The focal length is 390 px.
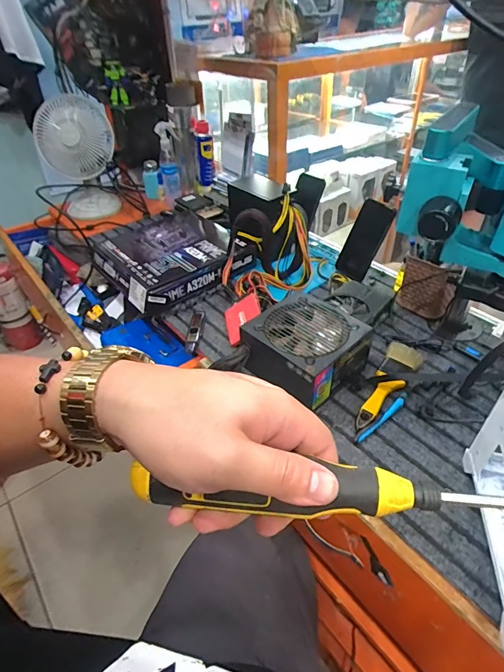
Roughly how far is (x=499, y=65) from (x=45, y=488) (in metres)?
1.986

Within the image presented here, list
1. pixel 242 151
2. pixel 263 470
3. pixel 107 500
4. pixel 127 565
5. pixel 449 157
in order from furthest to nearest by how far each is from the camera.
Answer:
pixel 107 500 → pixel 127 565 → pixel 242 151 → pixel 449 157 → pixel 263 470

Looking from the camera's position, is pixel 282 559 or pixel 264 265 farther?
pixel 264 265

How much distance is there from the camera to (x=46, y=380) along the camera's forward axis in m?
0.222

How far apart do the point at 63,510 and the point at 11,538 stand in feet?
0.520

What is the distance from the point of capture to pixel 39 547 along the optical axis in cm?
122.1

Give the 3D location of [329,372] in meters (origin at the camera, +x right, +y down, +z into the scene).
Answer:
(0.111, 0.053, 0.564)

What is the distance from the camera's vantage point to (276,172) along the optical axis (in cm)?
106.4

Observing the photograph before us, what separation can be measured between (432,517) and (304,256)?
0.518 m

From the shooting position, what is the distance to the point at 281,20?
954 millimetres

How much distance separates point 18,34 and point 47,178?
0.558m

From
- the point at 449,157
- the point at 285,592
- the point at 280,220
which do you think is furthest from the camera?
the point at 280,220

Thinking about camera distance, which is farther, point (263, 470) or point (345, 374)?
point (345, 374)

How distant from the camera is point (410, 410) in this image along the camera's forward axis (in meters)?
0.595

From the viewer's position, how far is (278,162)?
1046mm

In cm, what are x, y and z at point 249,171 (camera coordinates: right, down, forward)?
(-0.7, -44.3, 106.3)

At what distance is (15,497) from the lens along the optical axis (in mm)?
1322

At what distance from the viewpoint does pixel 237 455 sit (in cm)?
19.3

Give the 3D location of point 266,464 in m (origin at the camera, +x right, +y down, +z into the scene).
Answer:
(0.007, 0.065, 0.199)

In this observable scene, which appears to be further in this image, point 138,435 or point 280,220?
point 280,220

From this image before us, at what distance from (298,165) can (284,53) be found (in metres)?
0.274

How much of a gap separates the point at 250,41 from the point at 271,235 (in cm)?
62.2

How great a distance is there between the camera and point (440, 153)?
0.518 metres
